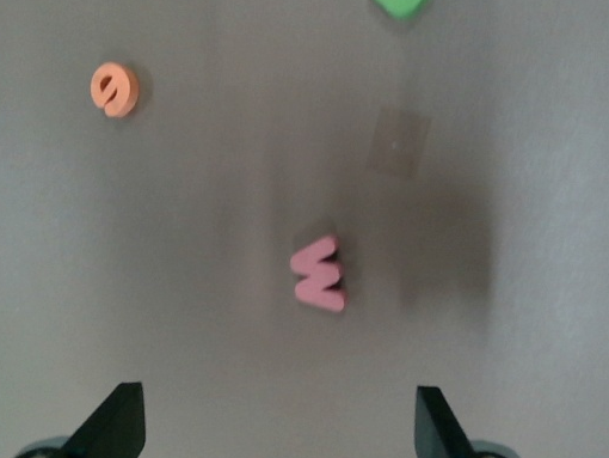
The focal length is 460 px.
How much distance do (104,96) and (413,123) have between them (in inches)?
6.46

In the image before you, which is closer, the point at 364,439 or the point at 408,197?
the point at 408,197

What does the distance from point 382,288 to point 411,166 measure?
0.196ft

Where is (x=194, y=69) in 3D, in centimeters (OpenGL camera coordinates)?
(-5.7, 8.2, -23.9)

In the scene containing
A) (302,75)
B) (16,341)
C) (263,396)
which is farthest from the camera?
(16,341)

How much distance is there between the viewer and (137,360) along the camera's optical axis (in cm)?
27.5

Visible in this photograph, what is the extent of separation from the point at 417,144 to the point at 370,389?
123 millimetres

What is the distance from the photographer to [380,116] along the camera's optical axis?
0.696 feet

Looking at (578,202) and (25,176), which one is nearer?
(578,202)

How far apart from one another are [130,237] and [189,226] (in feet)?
0.13

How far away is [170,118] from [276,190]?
0.07 metres

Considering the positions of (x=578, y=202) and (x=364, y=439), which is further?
(x=364, y=439)

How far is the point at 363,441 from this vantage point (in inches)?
9.32

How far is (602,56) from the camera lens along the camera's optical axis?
0.18 meters

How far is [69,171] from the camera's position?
0.27 m

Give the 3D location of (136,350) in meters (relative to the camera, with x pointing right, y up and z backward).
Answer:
(-0.099, -0.072, -0.274)

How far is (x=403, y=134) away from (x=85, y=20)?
186 millimetres

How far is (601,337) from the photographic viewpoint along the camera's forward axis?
0.20 metres

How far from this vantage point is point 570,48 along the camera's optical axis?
18.5cm

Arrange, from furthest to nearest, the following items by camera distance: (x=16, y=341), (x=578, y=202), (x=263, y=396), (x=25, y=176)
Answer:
(x=16, y=341) > (x=25, y=176) > (x=263, y=396) > (x=578, y=202)

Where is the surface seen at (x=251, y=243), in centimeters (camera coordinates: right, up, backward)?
(-2.8, -0.7, -24.2)

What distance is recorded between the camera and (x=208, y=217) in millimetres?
247

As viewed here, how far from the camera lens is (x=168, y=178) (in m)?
0.25
